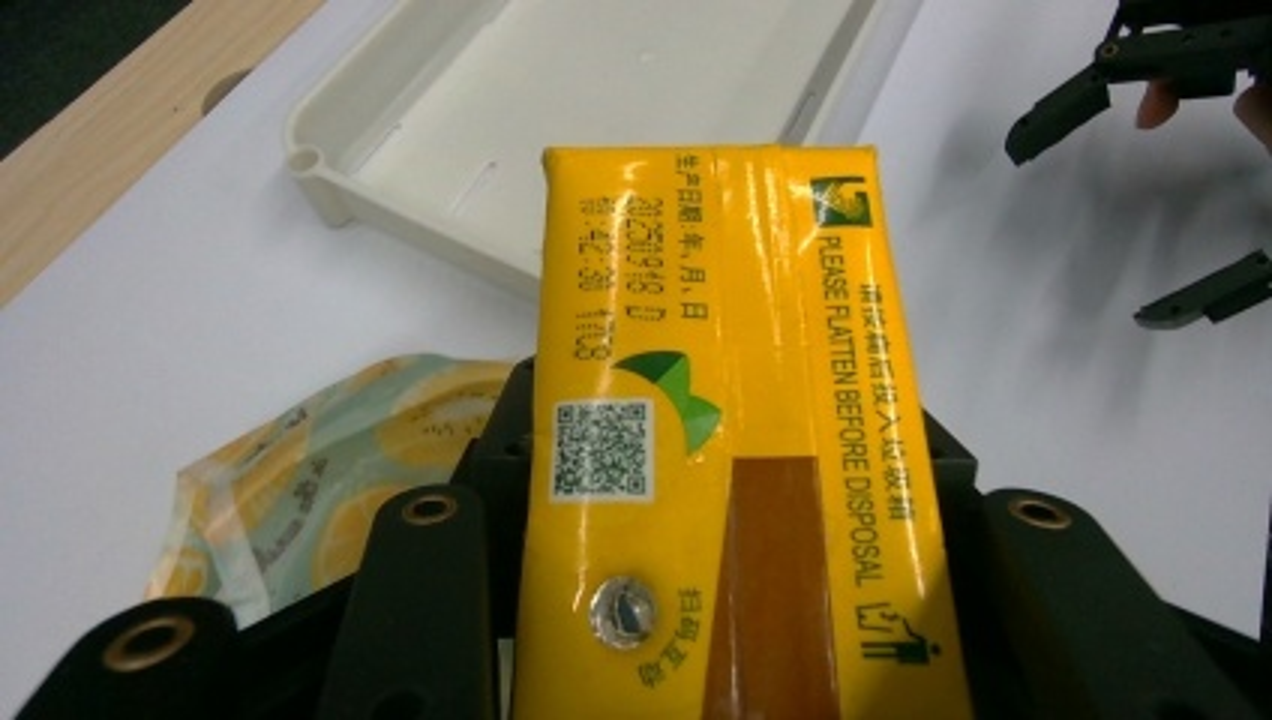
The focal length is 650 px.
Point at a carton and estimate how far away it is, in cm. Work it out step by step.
Pixel: (721, 406)
Edge pixels: (535, 432), (925, 432)
Size in pixels = 925 - 535 = 390 px
Actual size ≈ 4.6 cm
Distance from the camera = focal length × actual size / size in pixels = 650 × 4.6 / 390 = 7.7 cm
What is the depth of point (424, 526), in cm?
7.0
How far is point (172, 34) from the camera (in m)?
0.396
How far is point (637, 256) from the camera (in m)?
0.083
